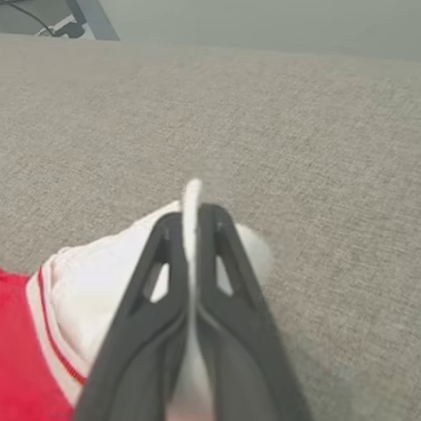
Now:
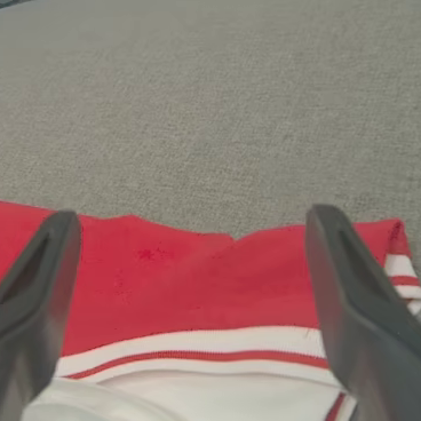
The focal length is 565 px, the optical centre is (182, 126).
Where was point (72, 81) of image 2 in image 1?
out of view
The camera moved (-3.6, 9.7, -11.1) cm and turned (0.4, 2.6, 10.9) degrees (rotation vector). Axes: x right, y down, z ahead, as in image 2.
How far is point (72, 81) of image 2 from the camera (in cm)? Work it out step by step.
In image 1: out of view, so can't triangulate
Depth: about 44.2 cm
